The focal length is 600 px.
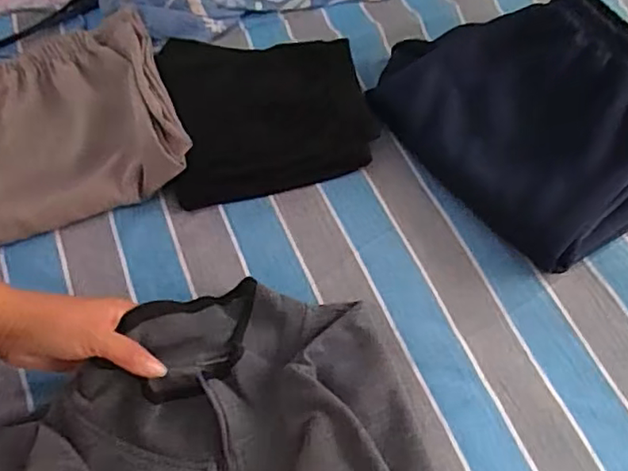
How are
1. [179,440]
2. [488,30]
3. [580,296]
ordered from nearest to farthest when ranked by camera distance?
[179,440], [580,296], [488,30]

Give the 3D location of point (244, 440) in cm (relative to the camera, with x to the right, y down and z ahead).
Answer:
(-5.8, 17.3, 50.2)

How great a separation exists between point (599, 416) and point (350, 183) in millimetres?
340

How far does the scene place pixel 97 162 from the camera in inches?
26.10

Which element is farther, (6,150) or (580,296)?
(6,150)

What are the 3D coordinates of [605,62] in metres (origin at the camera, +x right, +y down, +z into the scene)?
(0.317, -0.188, 0.651)

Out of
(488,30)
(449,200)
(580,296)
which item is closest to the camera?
(580,296)

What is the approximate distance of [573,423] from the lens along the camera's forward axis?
512mm

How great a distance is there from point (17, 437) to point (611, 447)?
19.83 inches

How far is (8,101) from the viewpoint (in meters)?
0.693

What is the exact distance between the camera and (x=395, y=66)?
0.732 m

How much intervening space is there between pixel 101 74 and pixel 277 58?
0.199 metres

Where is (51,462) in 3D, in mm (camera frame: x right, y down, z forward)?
(-205, 179, 478)

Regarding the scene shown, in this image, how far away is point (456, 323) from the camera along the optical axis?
57.5cm

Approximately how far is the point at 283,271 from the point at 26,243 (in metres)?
0.260

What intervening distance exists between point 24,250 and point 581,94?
0.595 metres

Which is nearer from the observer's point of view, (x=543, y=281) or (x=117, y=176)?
(x=543, y=281)

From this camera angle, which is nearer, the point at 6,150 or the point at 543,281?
the point at 543,281

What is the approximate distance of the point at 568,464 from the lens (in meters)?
0.498

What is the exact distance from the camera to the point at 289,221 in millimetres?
627

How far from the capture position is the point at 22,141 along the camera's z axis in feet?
2.209

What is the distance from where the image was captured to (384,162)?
668 mm

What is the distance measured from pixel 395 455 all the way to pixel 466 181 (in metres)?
0.298
